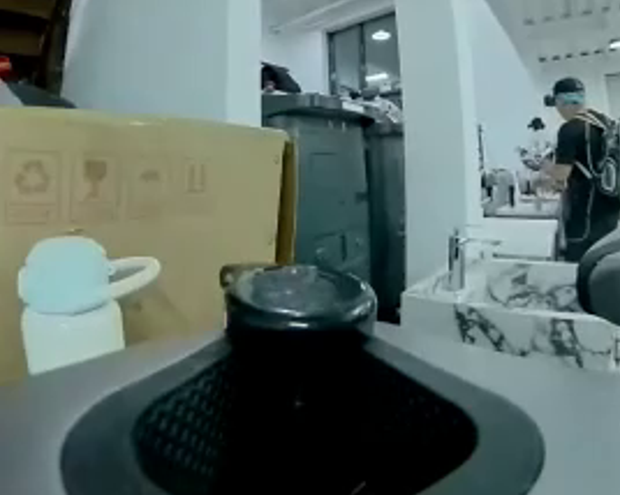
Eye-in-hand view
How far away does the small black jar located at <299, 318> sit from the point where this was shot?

9 cm.

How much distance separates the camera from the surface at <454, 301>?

77 cm.

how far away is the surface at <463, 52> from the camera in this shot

114 cm.

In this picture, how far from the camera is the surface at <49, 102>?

90 cm.

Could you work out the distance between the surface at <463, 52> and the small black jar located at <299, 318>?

143 cm.

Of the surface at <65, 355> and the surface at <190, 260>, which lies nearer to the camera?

The surface at <65, 355>.

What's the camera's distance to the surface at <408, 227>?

139 cm.

